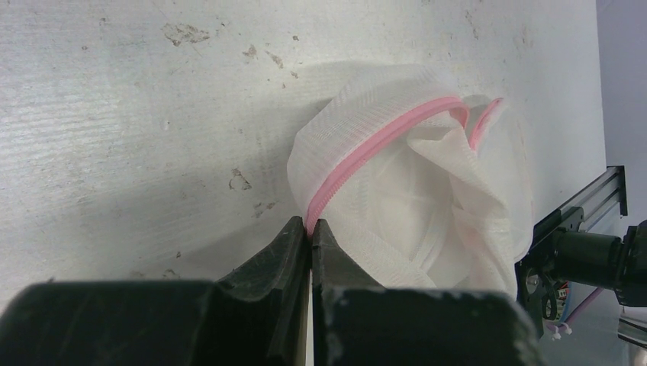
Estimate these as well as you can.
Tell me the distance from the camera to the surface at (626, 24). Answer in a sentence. Relative to the camera, the surface at (626, 24) sits at a depth of 20.6 inches.
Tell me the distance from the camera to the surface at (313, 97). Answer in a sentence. Relative to the camera, the surface at (313, 97) sits at a depth of 8.3 inches.
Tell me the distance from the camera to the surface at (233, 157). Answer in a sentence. Relative to the camera, the surface at (233, 157) sits at a depth of 7.1 inches.
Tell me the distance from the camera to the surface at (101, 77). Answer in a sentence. Relative to the camera, the surface at (101, 77) sits at a depth of 5.7 inches.
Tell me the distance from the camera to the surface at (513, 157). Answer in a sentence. Relative to the camera, the surface at (513, 157) sits at a depth of 13.8 inches.
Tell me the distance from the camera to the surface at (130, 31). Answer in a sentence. Relative to the camera, the surface at (130, 31) sits at a depth of 6.0 inches.
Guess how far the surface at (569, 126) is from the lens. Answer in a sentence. The distance between the lens and the surface at (569, 126) is 17.9 inches.
